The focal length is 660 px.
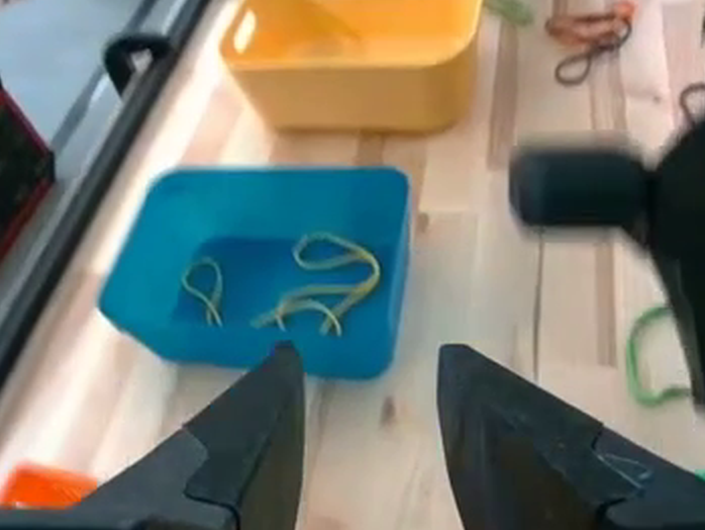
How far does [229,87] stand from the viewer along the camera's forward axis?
612 mm

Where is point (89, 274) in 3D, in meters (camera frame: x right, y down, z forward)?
(-0.208, 0.007, 0.506)

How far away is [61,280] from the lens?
506 mm

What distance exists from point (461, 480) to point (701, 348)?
0.621 feet

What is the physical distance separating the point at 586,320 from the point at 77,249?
388mm

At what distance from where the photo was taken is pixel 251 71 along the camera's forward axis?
19.73 inches

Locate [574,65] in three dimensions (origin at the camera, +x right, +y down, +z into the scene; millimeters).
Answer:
(180, -162, 541)

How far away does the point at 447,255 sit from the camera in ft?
1.491

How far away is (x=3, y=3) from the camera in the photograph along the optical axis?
103.93 inches

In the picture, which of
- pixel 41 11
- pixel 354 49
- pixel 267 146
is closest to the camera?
pixel 267 146

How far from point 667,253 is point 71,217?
45.2cm

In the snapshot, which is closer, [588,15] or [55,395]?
[55,395]

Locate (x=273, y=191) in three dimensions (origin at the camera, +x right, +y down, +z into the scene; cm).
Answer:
(-5.5, -5.1, 45.3)

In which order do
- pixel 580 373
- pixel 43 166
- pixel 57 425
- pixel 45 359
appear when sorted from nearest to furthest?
pixel 580 373 < pixel 57 425 < pixel 45 359 < pixel 43 166

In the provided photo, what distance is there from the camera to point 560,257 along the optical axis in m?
0.437

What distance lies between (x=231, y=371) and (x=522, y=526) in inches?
14.62

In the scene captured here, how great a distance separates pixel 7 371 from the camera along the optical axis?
0.457 metres

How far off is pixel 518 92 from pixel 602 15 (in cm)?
11.4

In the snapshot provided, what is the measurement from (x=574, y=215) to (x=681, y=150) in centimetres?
4.4

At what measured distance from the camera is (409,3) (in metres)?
0.568

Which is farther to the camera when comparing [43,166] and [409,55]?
[43,166]

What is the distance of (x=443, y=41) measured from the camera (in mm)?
578

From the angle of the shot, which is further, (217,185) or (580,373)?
(217,185)
